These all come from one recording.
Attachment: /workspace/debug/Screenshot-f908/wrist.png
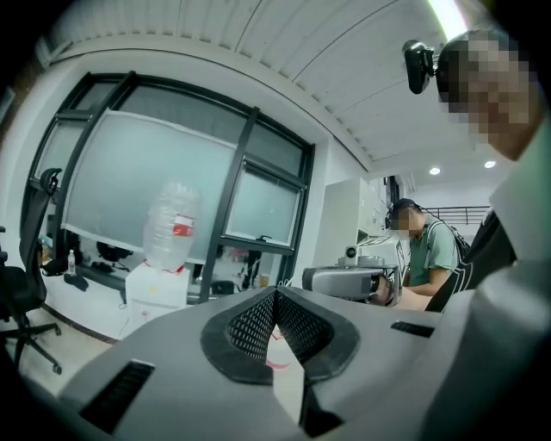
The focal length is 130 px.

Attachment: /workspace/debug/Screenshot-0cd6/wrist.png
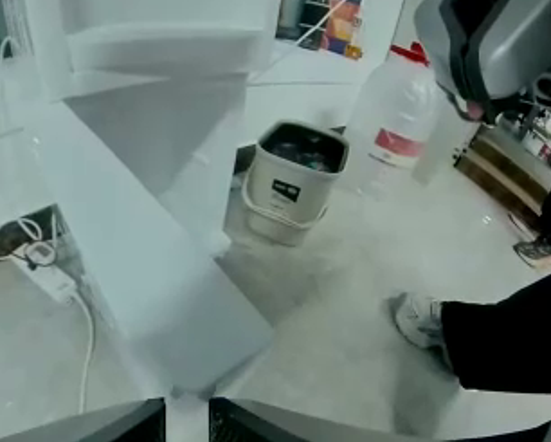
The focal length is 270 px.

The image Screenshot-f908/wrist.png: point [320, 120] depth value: 1.3 m
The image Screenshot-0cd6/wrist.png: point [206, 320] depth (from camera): 0.1 m
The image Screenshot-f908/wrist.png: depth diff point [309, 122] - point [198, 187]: 0.3 m
